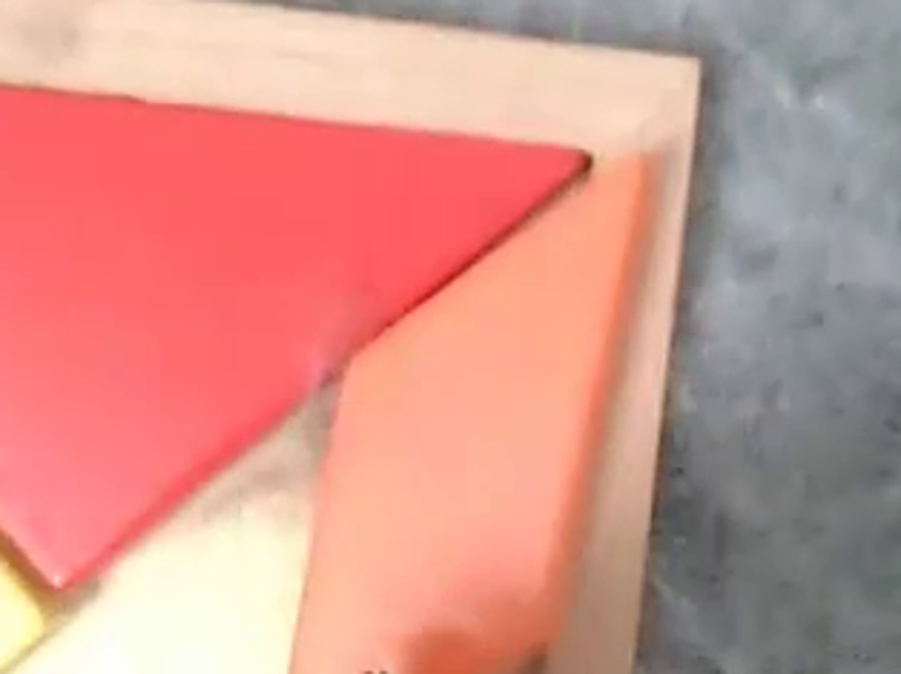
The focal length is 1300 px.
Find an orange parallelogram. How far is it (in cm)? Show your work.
Pixel: (477, 483)
Edge pixels: (340, 406), (594, 464)
Size in pixels = √((594 − 340)² + (464 − 406)²) = 261 px
Real size ≈ 2.7 cm
Depth = focal length × real size ÷ size in pixels = 1300 × 2.7 ÷ 261 = 13.4 cm
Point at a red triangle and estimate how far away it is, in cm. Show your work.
Pixel: (96, 288)
Edge pixels: (40, 579), (93, 94)
Size in pixels = √((93 − 40)² + (579 − 94)²) = 488 px
Real size ≈ 4.9 cm
Depth = focal length × real size ÷ size in pixels = 1300 × 4.9 ÷ 488 = 13.1 cm
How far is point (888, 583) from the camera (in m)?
0.147
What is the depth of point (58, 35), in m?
0.129
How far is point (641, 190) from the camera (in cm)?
13.2
